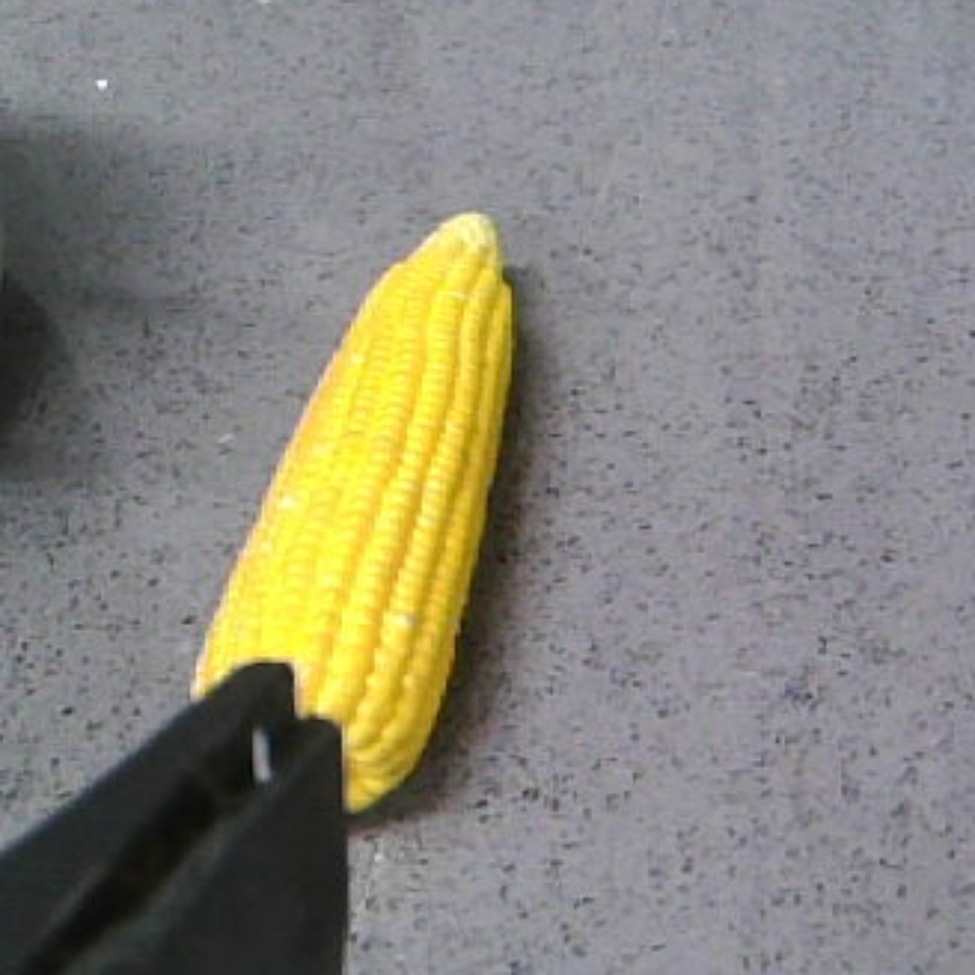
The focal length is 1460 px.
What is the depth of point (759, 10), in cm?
56.2
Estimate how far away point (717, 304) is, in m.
0.438
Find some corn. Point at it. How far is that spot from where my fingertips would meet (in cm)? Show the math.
Where the fingertips would meet: pixel (741, 753), depth ≈ 11.7 cm
Corn: pixel (352, 572), depth ≈ 30.7 cm
Forward = object depth − fingertip depth = 30.7 − 11.7 = 19.0 cm
Right of the fingertips ≈ -7.7 cm
Down from the fingertips ≈ 1.4 cm
Distance = √(forward² + right² + down²) = √(19.0² + (-7.7)² + 1.4²) = 20.5 cm
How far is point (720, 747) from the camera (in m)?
0.327
